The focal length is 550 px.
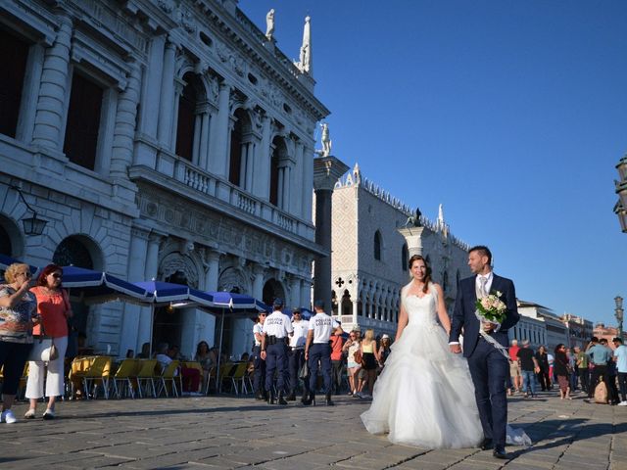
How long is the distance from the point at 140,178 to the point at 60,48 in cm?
348

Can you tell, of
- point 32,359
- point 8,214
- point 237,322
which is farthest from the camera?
point 237,322

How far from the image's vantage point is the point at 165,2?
1612 cm

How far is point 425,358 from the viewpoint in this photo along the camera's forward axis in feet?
15.6

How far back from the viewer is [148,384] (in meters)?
11.1

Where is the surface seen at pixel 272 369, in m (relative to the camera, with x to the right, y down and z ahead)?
(-0.68, 2.24, 9.18)

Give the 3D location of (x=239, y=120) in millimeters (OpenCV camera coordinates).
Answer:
(-2699, -4165, 20172)

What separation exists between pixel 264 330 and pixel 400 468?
19.4ft

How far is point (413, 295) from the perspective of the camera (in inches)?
201

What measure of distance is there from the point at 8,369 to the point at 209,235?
447 inches

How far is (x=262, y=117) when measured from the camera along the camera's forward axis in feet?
68.3

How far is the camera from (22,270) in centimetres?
545

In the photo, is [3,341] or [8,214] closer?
[3,341]

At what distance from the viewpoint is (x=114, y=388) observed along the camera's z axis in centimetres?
1052

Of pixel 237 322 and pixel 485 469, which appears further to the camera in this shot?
pixel 237 322

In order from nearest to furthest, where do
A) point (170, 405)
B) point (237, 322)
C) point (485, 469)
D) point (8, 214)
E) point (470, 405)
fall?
point (485, 469) → point (470, 405) → point (170, 405) → point (8, 214) → point (237, 322)

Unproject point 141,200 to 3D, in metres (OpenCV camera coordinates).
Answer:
(-4.51, -0.91, 14.52)

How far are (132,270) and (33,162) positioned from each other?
362cm

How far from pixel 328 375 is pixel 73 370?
4239 mm

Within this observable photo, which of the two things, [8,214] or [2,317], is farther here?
[8,214]

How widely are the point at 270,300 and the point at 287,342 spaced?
12.0 metres

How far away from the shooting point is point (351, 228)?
36469 mm

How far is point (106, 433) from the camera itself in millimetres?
4734
